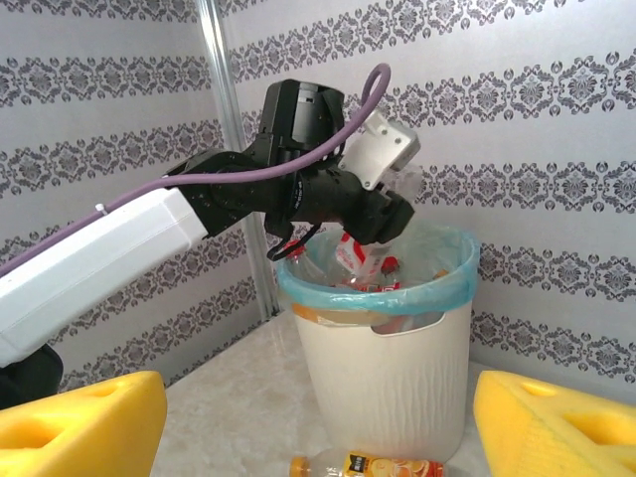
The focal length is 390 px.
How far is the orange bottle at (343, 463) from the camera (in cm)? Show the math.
Real size ≈ 19.8 cm
Edge pixels: (291, 463), (440, 463)
Size in pixels = 440 - 291 = 149 px
Distance from the camera = focal length · real size / size in pixels = 390 · 19.8 / 149 = 51.8 cm
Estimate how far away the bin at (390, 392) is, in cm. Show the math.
Real size ≈ 22.1 cm
Edge pixels: (299, 328), (468, 343)
Size in pixels = √((468 - 299)² + (343 - 328)²) = 170 px
Distance from the camera = focal length · real size / size in pixels = 390 · 22.1 / 170 = 50.7 cm
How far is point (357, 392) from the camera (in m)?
0.495
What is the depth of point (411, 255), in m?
0.651
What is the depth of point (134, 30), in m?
0.744
